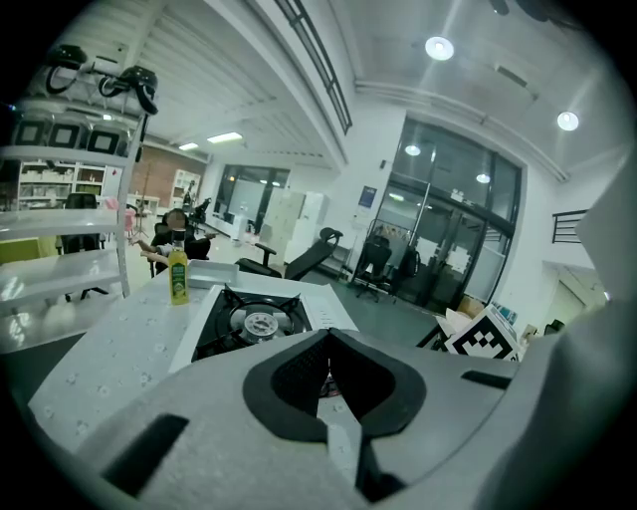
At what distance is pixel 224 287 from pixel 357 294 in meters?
2.708

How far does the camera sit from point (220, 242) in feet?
11.860

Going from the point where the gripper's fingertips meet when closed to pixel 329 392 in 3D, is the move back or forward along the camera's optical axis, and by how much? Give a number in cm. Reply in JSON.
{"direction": "forward", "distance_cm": 10.5}

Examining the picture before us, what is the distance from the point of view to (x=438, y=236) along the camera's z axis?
2914 mm

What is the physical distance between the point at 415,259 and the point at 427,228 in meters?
0.831

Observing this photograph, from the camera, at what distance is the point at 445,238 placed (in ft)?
9.408

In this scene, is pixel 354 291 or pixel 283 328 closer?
pixel 283 328

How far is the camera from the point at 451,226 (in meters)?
2.801

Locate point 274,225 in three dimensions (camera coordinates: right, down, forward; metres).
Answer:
(-1.180, -0.711, 3.378)

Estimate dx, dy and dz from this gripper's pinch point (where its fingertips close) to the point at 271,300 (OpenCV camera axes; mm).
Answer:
(-144, 59, 253)

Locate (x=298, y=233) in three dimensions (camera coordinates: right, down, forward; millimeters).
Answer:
(-575, -484, 3189)

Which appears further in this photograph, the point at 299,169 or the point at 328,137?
the point at 299,169

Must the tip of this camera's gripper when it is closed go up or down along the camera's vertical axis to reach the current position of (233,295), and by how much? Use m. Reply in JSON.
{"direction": "down", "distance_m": 0.036}

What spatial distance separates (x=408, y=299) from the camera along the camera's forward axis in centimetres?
317.5

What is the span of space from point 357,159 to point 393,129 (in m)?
1.203

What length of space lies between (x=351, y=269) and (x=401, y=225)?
4.854 feet

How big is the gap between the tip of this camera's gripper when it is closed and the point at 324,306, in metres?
0.322

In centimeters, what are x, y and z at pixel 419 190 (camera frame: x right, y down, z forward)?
(212.8, -147.3, 292.2)

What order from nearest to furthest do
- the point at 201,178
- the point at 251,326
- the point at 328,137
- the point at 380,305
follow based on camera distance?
the point at 251,326 < the point at 328,137 < the point at 380,305 < the point at 201,178

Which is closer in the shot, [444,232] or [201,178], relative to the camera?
[444,232]

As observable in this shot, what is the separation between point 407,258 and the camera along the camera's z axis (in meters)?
2.973

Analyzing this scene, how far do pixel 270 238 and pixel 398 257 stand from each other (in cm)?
297.8

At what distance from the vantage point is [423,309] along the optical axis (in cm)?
303.6

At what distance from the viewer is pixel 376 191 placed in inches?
119.71

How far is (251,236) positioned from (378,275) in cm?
355.4

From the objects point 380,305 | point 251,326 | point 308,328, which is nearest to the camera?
point 251,326

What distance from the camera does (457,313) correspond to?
3.068ft
